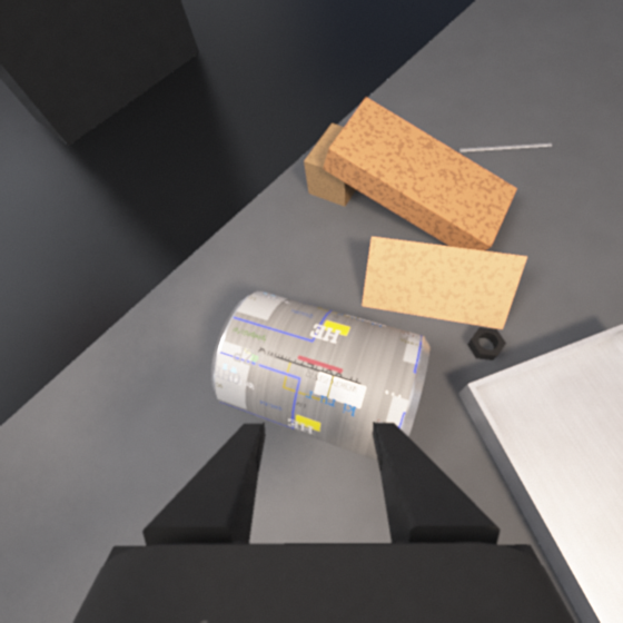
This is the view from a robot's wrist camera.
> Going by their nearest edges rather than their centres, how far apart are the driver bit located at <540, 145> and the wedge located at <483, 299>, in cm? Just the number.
13.4
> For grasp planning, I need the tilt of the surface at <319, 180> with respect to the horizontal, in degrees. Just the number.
90
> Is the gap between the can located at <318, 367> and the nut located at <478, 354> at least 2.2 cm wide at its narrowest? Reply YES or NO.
YES.
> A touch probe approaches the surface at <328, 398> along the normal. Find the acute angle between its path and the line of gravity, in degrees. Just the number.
32
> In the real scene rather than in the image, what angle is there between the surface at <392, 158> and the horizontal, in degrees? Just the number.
18
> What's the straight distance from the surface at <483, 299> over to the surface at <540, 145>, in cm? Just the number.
17.5
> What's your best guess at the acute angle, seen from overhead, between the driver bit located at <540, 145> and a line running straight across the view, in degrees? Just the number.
2
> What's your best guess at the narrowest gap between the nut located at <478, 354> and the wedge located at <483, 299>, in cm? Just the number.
0.5
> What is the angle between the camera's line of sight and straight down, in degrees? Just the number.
26
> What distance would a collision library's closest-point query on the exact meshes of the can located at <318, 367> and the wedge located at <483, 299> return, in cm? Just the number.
4.0
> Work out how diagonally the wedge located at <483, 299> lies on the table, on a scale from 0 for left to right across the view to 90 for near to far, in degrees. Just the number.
13
